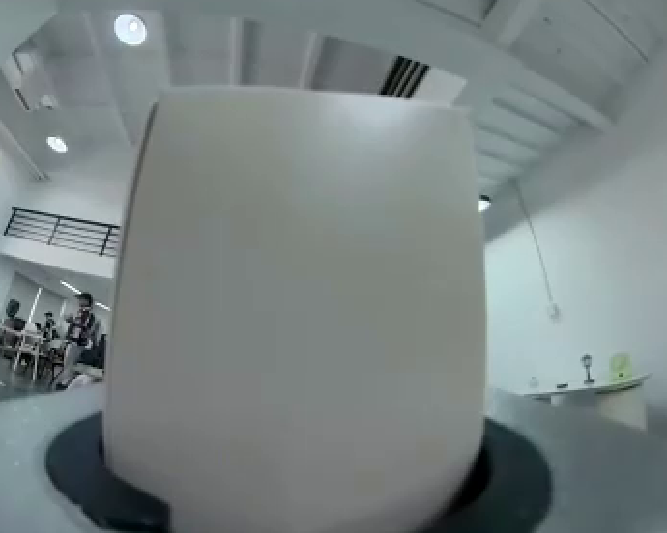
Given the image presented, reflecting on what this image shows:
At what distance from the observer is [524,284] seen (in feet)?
8.019

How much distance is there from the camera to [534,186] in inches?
93.57

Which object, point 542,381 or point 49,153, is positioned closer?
point 542,381

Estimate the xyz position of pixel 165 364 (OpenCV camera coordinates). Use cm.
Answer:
(-4.4, 2.8, 7.0)

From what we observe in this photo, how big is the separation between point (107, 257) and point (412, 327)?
7.659 meters

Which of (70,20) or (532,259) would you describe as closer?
(532,259)

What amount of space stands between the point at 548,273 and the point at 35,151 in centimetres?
1041.5

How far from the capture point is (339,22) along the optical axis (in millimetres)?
1084

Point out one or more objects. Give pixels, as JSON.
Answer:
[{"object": "folder", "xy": [294, 340]}]

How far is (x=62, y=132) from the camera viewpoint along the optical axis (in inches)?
209.82

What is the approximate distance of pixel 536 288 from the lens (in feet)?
7.625

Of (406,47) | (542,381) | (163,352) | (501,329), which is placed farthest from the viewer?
(501,329)

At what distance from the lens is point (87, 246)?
5.539 m

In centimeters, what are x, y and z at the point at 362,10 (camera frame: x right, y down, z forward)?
(17.0, -116.2, 103.4)

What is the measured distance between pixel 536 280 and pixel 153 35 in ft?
22.773

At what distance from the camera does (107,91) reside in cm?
472.0

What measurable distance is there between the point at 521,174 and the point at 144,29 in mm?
5327

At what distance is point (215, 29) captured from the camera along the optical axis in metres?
4.075
